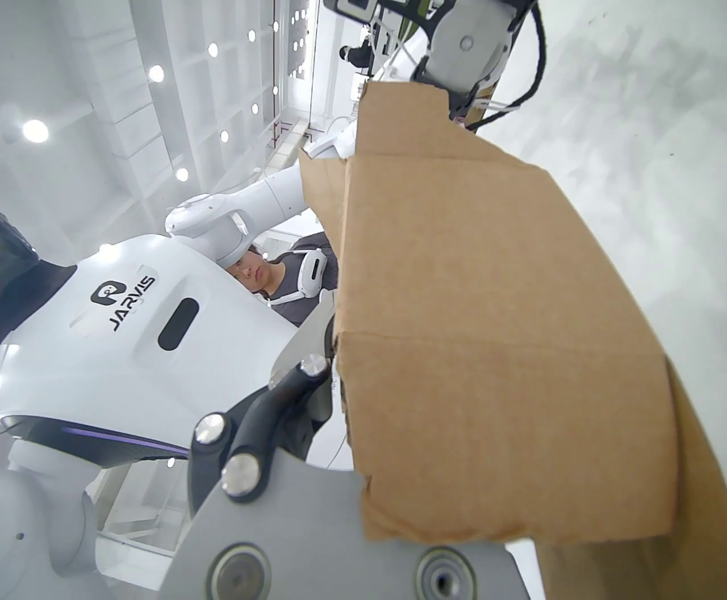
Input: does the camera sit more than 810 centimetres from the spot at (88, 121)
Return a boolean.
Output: False
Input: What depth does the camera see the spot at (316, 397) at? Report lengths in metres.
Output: 0.08 metres
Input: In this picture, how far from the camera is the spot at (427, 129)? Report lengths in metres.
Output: 0.10 metres
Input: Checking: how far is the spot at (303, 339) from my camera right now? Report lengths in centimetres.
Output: 10 centimetres
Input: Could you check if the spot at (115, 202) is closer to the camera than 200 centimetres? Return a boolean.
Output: False
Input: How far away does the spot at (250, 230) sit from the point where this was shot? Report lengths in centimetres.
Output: 51 centimetres
